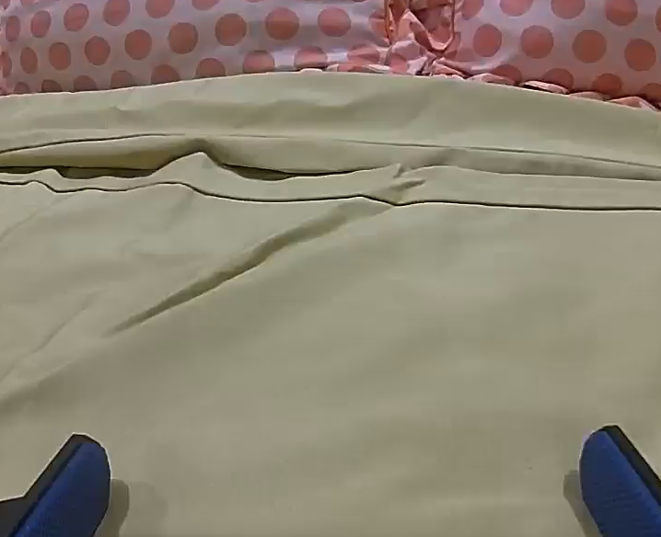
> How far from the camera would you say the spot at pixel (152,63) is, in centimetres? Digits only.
47.3
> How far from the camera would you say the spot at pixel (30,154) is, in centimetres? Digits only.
29.2
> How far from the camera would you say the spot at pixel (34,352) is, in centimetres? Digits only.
15.2
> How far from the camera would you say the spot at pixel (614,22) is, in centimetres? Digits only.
38.6
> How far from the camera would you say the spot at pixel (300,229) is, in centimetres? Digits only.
20.7
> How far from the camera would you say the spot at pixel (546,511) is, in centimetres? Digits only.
10.7
